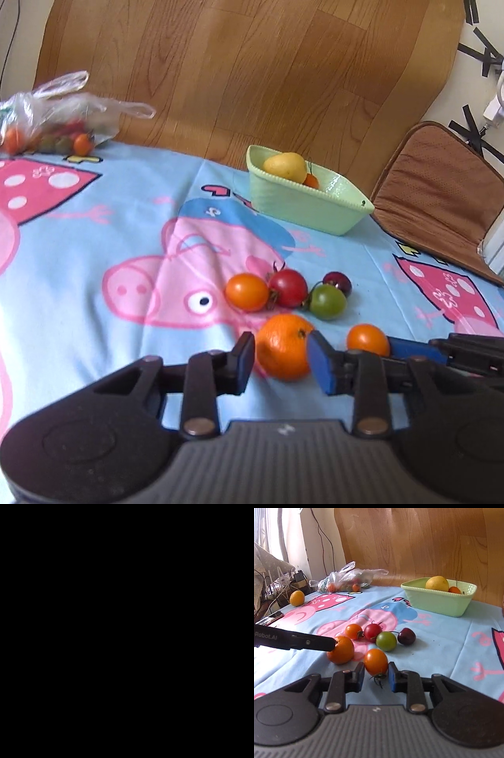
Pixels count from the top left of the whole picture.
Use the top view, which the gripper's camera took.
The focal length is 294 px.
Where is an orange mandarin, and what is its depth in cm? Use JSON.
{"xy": [284, 337], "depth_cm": 16.1}
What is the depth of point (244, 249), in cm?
27.6
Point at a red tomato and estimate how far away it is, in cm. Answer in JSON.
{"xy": [289, 288], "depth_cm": 22.4}
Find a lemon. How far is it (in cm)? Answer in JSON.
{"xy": [285, 167], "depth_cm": 39.6}
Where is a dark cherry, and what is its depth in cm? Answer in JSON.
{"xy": [336, 280], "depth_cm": 25.8}
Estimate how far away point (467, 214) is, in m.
0.614
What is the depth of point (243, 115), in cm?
46.0
